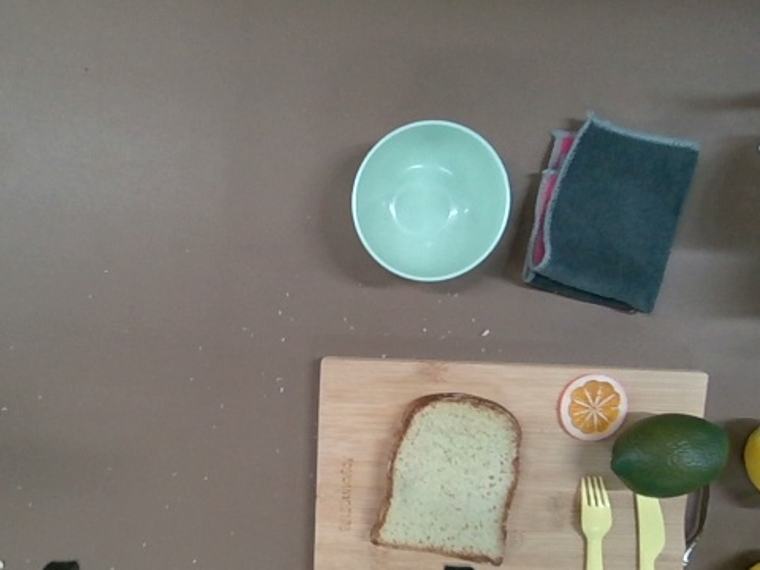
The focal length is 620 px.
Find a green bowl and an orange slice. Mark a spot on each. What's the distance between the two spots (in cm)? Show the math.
Green bowl: at (433, 195), depth ~ 50.2 cm
Orange slice: at (594, 401), depth ~ 51.7 cm
Gap in the image plane ~ 22.1 cm
Depth gap = 51.7 - 50.2 = 1.5 cm
Distance = sqrt(gap in the image plane**2 + depth gap**2) = sqrt(22.1**2 + 1.5**2) = 22.2 cm
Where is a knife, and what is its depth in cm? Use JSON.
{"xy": [649, 513], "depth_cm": 52.9}
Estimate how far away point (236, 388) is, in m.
0.550
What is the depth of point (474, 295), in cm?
52.9
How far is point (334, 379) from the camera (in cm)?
53.0
